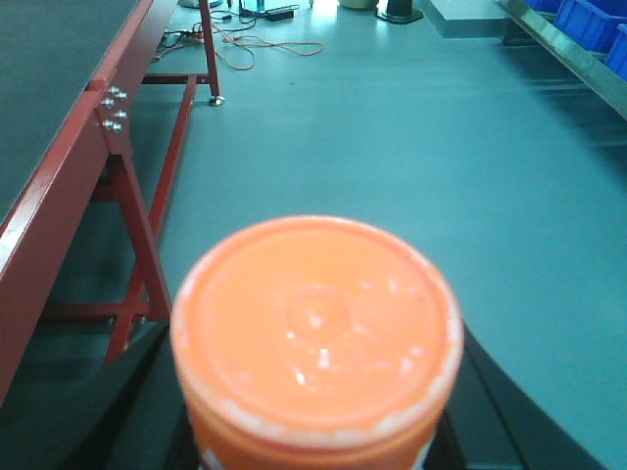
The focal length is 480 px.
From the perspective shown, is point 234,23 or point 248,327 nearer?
point 248,327

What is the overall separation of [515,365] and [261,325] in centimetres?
140.9

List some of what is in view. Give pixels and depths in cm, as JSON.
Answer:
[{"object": "orange-lidded container", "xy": [315, 328], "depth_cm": 8.6}]

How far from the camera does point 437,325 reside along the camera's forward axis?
0.283 feet

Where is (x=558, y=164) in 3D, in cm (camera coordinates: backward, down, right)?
(-197.0, -20.1, 103.5)

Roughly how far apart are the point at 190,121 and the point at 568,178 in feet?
5.202

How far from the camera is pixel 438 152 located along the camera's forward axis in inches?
79.57

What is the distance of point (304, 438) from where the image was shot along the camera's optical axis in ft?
0.233

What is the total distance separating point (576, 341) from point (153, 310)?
3.819ft

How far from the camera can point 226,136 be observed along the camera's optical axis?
209.2cm

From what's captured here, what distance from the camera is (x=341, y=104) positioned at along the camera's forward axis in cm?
229.9

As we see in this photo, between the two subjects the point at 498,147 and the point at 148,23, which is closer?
the point at 148,23

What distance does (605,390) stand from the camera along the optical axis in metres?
1.265

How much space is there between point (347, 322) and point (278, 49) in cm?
281.2

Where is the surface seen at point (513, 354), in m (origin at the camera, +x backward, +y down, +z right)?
(-1.334, 0.387, 0.578)

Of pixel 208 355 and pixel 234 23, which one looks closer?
pixel 208 355

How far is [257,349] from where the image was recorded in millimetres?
83

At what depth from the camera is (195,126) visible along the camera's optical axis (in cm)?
214.3
